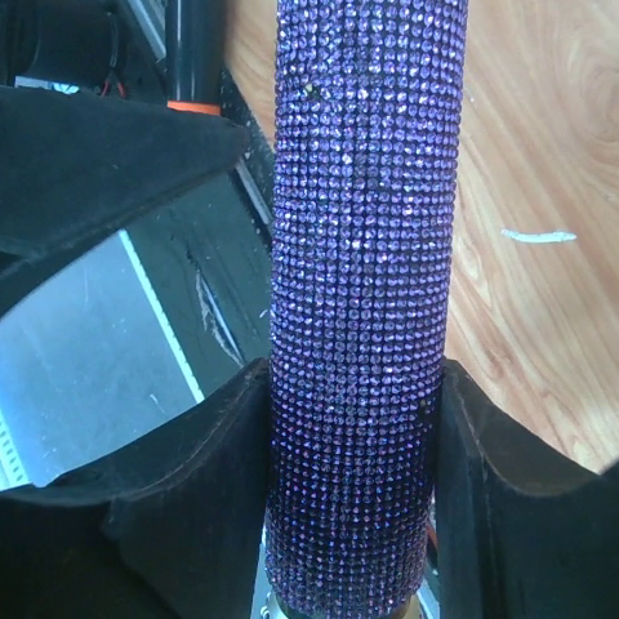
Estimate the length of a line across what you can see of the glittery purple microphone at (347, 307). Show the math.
Physical span ≈ 3.6 cm
Edge pixels: (273, 305), (446, 311)
Span in pixels = √((446 - 273)² + (311 - 305)²) = 173 px
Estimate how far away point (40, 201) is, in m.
0.141
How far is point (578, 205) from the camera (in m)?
0.245
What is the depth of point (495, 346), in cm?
27.7
